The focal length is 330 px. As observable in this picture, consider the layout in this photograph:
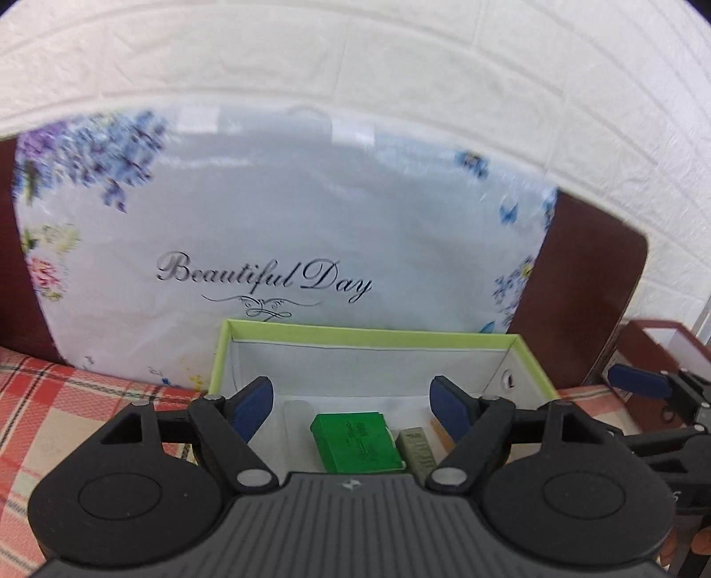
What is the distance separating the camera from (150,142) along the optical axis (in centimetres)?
17.8

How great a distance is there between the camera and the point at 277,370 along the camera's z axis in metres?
0.281

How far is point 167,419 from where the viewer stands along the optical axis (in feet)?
0.274

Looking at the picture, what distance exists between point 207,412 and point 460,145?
0.242 m

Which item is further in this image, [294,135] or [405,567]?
[294,135]

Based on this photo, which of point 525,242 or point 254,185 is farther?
point 525,242

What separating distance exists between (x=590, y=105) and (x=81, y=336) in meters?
0.554

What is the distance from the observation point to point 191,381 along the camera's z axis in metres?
0.297

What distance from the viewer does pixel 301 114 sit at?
19.6 cm

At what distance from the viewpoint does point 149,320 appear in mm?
253

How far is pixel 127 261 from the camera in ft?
0.721

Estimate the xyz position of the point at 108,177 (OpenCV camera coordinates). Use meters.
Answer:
(-0.179, -0.091, 0.182)

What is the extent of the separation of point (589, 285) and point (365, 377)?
0.269 meters

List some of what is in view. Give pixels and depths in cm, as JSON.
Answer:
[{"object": "tray", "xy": [368, 335], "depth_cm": 27.4}]

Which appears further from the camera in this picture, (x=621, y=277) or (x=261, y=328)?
(x=621, y=277)

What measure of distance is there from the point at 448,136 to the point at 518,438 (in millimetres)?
222

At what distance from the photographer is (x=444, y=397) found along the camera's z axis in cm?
12.4

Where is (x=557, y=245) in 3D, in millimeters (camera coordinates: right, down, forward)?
(196, -52, 267)
